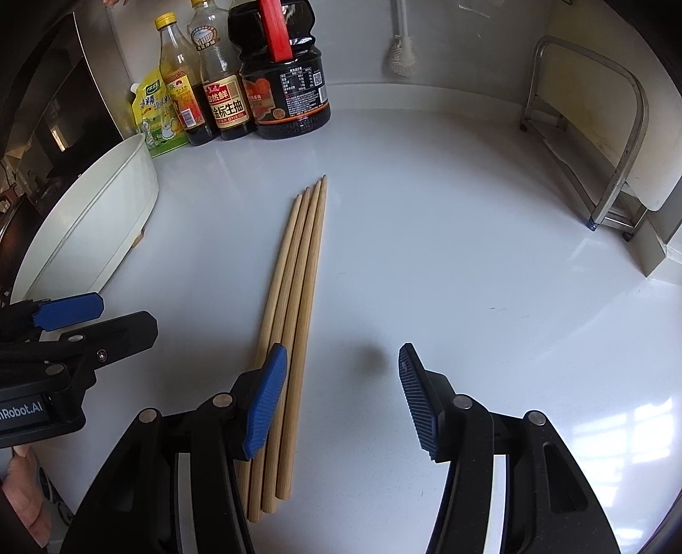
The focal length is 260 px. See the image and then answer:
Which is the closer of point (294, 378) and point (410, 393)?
point (410, 393)

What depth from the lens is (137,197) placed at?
0.19 metres

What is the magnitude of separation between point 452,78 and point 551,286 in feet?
1.01

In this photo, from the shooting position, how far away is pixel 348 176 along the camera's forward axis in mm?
219

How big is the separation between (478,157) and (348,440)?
278mm

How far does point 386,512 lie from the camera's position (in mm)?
91

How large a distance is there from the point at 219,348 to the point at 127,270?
0.16 meters

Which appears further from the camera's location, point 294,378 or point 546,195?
point 546,195

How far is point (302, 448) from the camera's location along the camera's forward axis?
0.11 metres

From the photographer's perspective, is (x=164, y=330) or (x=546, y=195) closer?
(x=164, y=330)

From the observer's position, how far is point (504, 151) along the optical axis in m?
0.23

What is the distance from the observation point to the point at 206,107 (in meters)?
0.28

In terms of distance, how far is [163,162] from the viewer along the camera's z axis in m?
0.33

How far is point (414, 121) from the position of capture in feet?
0.91

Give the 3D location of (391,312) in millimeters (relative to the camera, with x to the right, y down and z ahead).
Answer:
(28, 13, 147)

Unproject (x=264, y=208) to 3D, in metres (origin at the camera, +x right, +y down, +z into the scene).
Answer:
(-0.066, -0.070, 0.208)

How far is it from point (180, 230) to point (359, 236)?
0.17 m
